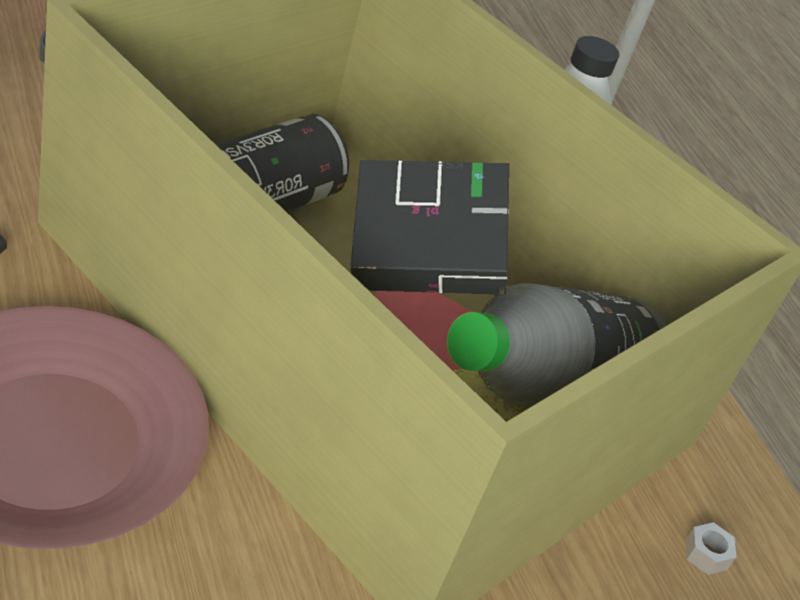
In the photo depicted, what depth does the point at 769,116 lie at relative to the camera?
285.4 cm

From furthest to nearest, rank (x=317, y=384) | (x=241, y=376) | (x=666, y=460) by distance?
(x=666, y=460) > (x=241, y=376) > (x=317, y=384)

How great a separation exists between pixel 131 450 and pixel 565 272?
31.5cm

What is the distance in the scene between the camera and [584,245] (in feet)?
2.651

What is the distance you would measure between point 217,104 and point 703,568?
44.4 centimetres

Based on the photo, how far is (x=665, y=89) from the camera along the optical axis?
2.831 m

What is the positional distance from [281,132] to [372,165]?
18.0 cm

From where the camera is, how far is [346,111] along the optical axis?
0.940m

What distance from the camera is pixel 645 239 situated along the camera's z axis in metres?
0.769

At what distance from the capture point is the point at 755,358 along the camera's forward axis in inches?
87.02

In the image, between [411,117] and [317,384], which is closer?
[317,384]

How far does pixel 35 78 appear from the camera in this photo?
3.039 ft

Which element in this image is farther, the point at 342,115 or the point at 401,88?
the point at 342,115

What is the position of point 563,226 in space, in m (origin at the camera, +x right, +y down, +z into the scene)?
(0.109, -0.049, 0.816)

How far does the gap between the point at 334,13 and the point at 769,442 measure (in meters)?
1.434

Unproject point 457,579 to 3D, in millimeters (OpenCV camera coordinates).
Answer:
(29, 143, 627)

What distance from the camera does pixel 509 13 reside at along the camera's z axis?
2.918 metres
